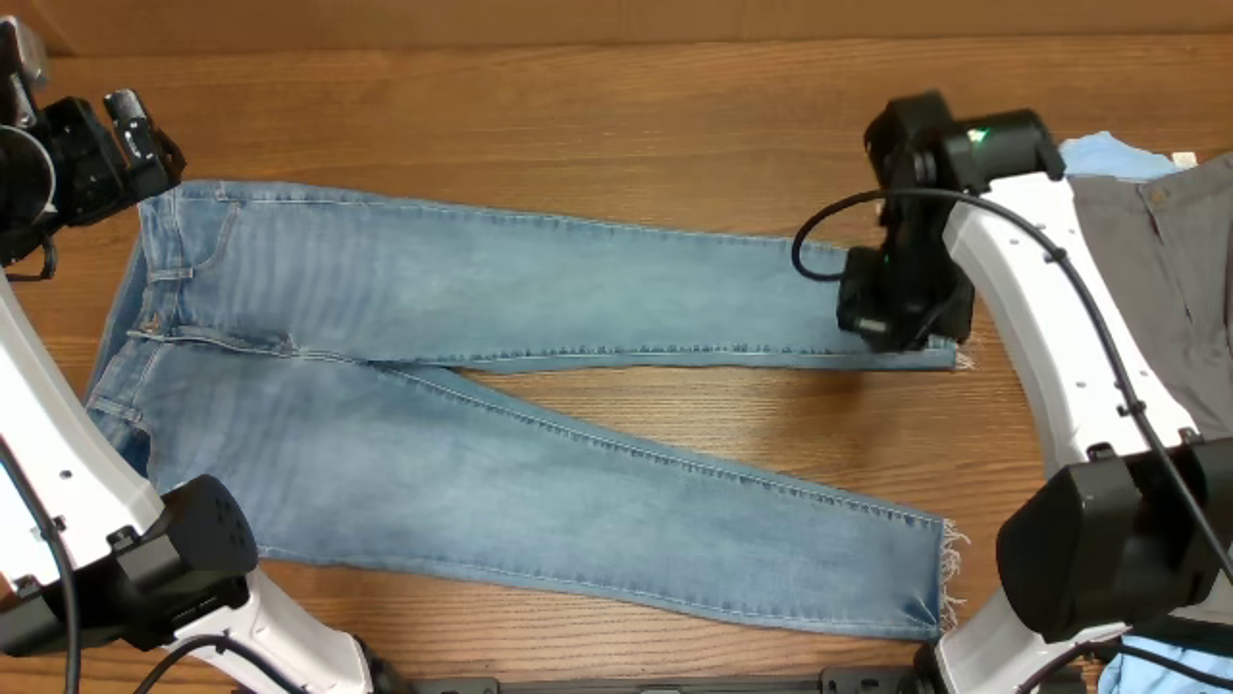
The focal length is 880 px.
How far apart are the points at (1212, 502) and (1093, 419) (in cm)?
6.6
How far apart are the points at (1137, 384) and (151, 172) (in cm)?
58.7
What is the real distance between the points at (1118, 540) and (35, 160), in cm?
61.8
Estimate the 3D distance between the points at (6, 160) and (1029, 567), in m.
0.603
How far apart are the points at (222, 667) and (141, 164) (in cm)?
32.3
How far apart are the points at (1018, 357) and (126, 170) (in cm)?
54.9
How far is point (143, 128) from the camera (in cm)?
55.3
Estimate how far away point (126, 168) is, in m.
0.545
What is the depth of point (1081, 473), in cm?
42.7
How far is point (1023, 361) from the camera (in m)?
0.501
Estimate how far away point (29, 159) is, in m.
0.497
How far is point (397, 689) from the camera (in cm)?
70.7
